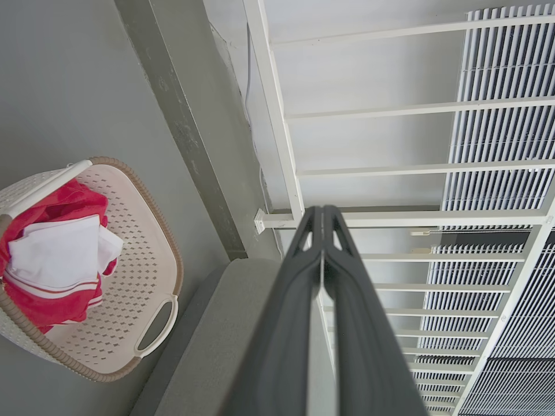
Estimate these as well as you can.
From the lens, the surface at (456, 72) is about 32.2 inches away.
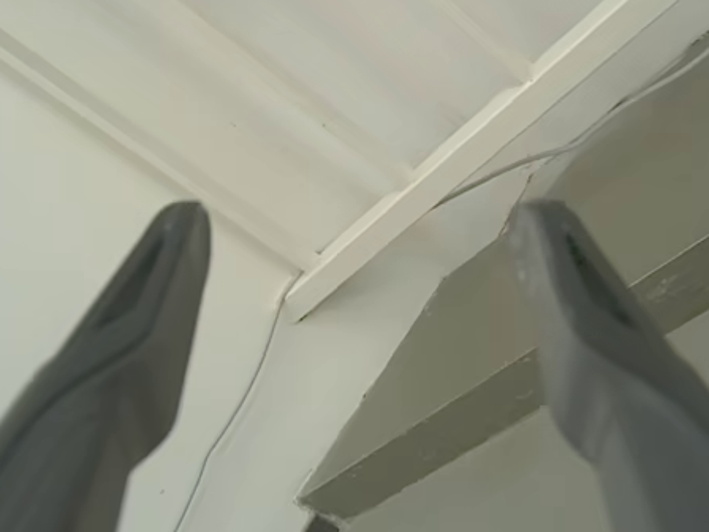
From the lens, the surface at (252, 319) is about 41.6 inches away.
